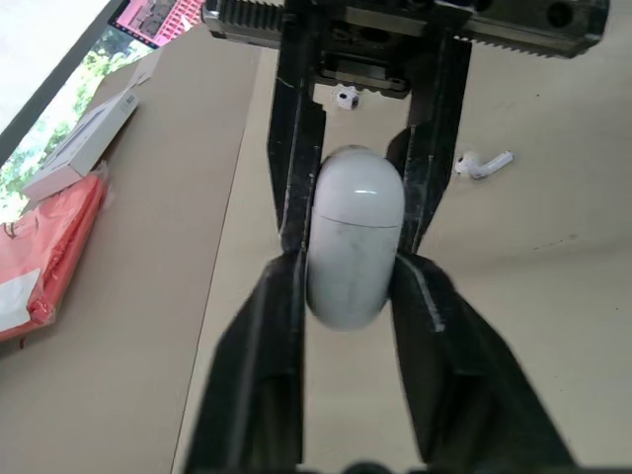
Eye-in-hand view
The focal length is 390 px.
the earbud case tip-to-tip length: 4cm.
depth of the earbud case: 8cm.
the earbud case grip opening: 2cm.
